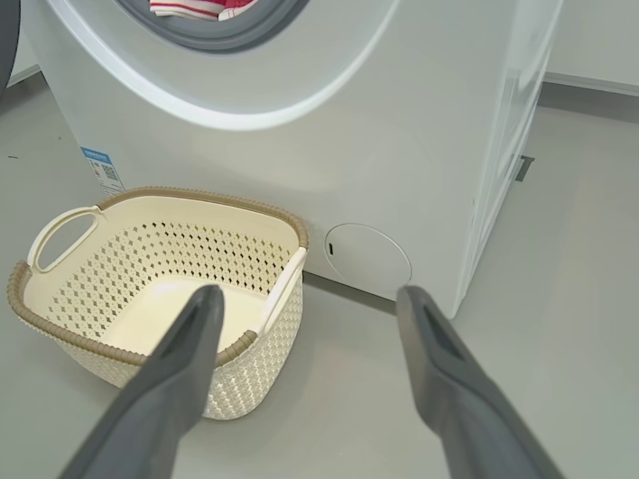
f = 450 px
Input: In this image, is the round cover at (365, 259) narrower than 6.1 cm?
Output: No.
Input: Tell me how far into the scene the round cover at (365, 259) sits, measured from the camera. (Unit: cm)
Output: 53.1 cm.
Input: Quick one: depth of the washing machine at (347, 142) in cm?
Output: 43.0 cm.
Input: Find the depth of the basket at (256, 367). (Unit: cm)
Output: 42.4 cm.
